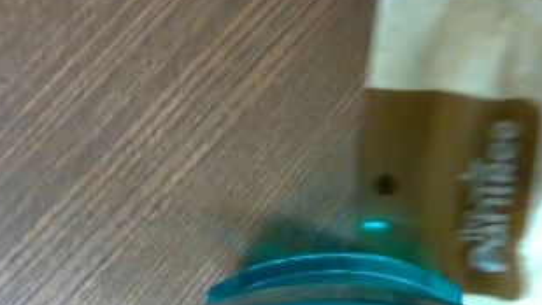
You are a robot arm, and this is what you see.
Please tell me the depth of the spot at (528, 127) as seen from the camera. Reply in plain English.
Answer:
The distance from the camera to the spot at (528, 127) is 19.3 cm.
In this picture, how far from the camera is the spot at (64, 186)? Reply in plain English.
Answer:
Relative to the camera, the spot at (64, 186) sits at a depth of 20.1 cm.
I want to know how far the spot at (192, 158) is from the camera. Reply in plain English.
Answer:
The z-distance from the camera to the spot at (192, 158) is 20.5 cm.
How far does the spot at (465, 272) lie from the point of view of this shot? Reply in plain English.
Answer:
Relative to the camera, the spot at (465, 272) sits at a depth of 19.8 cm.
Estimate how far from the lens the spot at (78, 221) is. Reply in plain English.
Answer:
From the lens, the spot at (78, 221) is about 20.1 cm away.
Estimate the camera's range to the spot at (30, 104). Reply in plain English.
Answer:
The spot at (30, 104) sits 20.2 cm from the camera.
